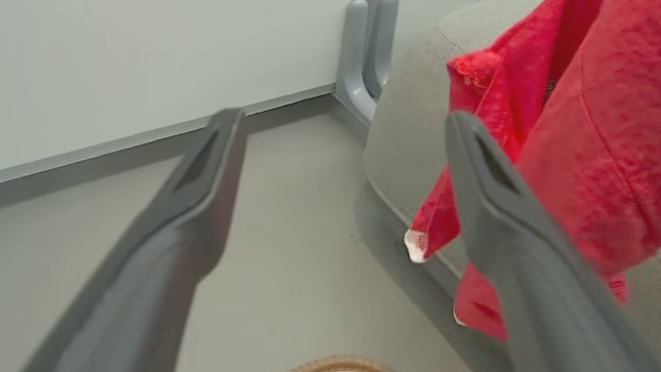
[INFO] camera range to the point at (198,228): 88 millimeters
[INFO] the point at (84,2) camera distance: 569 millimeters
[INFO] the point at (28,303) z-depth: 616 millimeters
